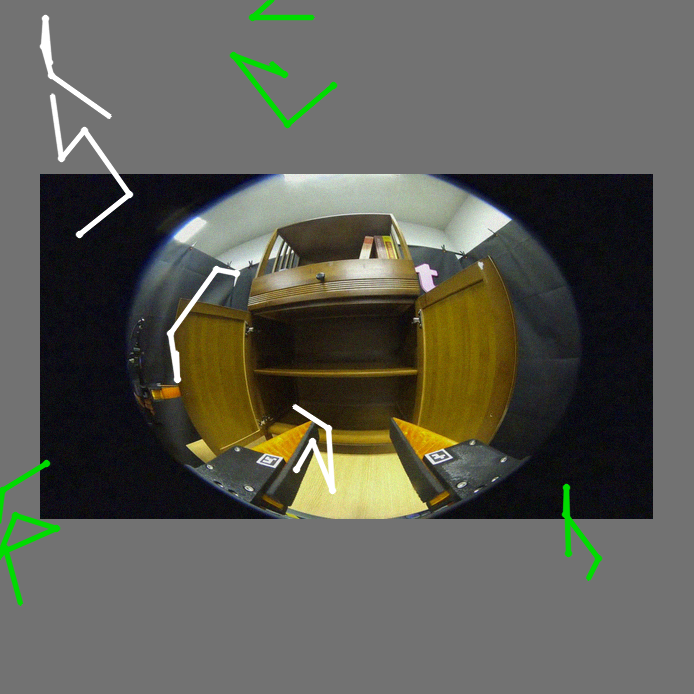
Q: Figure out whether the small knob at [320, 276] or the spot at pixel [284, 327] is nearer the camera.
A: The small knob at [320, 276].
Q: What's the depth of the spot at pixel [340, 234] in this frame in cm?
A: 60.8 centimetres.
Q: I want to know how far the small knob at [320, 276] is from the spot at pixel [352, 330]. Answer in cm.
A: 42.2 centimetres.
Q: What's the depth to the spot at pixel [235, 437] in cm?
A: 31.3 centimetres.
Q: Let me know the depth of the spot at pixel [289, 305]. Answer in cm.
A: 43.8 centimetres.
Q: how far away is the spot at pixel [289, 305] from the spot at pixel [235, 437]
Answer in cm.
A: 52.9 centimetres.
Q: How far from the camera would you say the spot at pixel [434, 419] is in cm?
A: 29.3 centimetres.
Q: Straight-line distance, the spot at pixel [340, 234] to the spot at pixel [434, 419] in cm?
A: 99.5 centimetres.
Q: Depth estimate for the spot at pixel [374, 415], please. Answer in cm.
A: 65.7 centimetres.
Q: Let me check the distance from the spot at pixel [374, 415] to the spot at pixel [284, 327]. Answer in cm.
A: 65.3 centimetres.
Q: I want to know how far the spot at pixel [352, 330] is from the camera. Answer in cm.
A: 78.9 centimetres.
